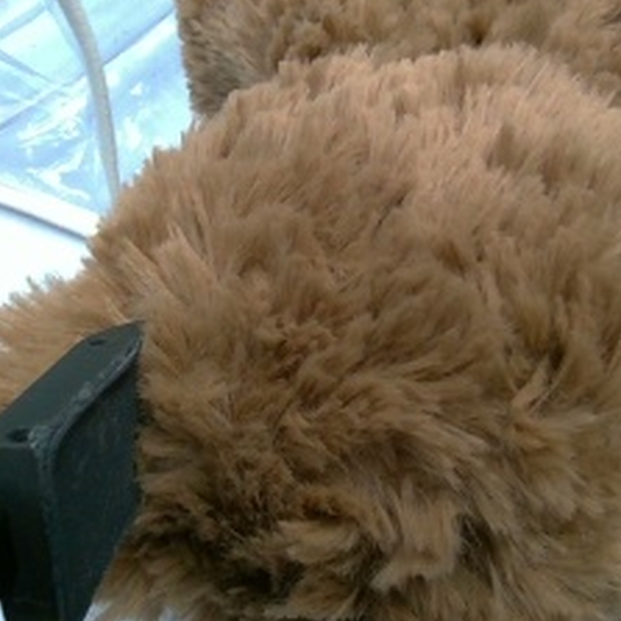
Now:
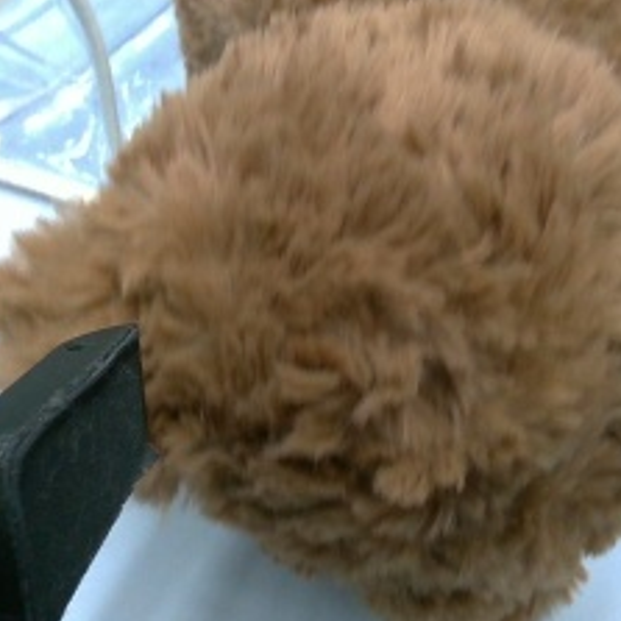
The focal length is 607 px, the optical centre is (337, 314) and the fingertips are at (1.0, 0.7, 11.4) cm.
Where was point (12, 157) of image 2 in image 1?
out of view
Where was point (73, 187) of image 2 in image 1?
[63, 208]
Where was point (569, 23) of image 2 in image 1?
out of view
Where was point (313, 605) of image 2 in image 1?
out of view
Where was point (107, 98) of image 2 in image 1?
[102, 115]
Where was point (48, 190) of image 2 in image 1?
[36, 210]
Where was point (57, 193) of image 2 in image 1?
[45, 213]
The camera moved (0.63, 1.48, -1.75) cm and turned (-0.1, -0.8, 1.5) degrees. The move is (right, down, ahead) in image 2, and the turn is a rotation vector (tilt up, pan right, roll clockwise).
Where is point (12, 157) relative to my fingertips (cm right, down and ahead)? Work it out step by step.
In image 1: out of view, so can't triangulate
Depth by eye ≈ 29.8 cm
Right of the camera ≈ -16.1 cm
Down from the camera ≈ -7.8 cm
From the fingertips = (right, down, depth) - fingertips = (-16.1, -7.8, 29.8) - (1.0, 0.7, 11.4) = (-17.1, -8.5, 18.4) cm
Would the fingertips close on that exact spot? no
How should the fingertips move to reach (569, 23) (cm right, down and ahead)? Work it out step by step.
In image 1: out of view, so can't triangulate
Depth by eye ≈ 11.1 cm
Right of the camera = (x - centre x) · depth / focal length = (569 - 337) · 11.1 / 607 = 4.2 cm
Down from the camera = (y - centre y) · depth / focal length = (23 - 314) · 11.1 / 607 = -5.3 cm
From the fingertips = (right, down, depth) - fingertips = (4.2, -5.3, 11.1) - (1.0, 0.7, 11.4) = (3.2, -6.0, -0.3) cm
Would the fingertips close on that exact spot? no
